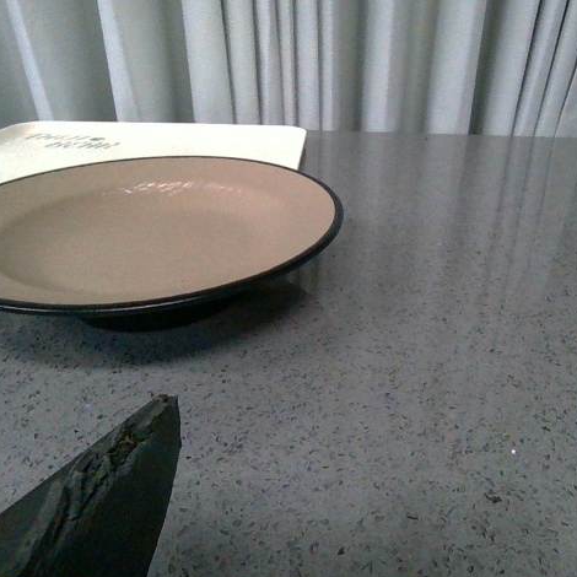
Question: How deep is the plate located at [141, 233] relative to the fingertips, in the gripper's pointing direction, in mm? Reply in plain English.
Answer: 213 mm more.

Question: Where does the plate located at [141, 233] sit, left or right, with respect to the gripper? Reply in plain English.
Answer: Hmm, left.

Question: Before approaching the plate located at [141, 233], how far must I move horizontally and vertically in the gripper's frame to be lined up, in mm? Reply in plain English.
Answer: Shift 128 mm to the left and 48 mm down.

